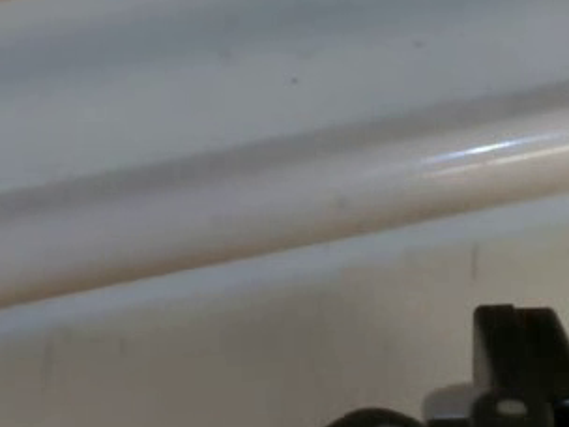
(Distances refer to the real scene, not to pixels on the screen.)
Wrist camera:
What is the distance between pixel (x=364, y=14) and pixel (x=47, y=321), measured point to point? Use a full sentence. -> The Euclidean distance from pixel (x=364, y=14) to pixel (x=47, y=321) measures 13.8 centimetres.
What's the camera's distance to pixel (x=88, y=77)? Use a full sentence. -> The camera is separated from pixel (x=88, y=77) by 35.5 centimetres.
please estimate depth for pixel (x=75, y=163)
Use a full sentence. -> The estimated depth of pixel (x=75, y=163) from the camera is 33.9 centimetres.
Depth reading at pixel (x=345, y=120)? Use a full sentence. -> The z-distance from the camera to pixel (x=345, y=120) is 33.9 centimetres.
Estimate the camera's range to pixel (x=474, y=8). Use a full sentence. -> Pixel (x=474, y=8) appears at a camera distance of 35.7 centimetres.
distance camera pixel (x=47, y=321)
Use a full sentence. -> In this image, the depth of pixel (x=47, y=321) is roughly 31.2 centimetres.
